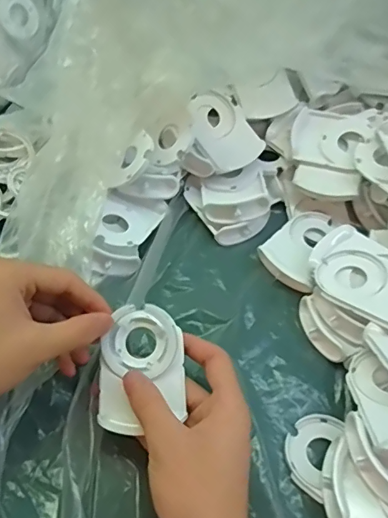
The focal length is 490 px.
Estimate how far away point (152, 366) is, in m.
0.316
